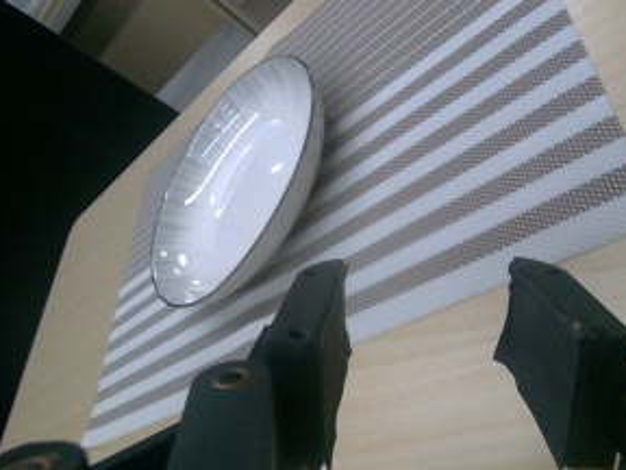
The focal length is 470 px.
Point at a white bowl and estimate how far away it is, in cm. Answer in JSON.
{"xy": [233, 181], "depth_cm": 37.0}
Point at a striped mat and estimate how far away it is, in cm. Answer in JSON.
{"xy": [490, 120], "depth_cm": 22.2}
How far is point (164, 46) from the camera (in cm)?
166.2
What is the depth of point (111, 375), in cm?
41.2
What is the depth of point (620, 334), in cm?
6.9
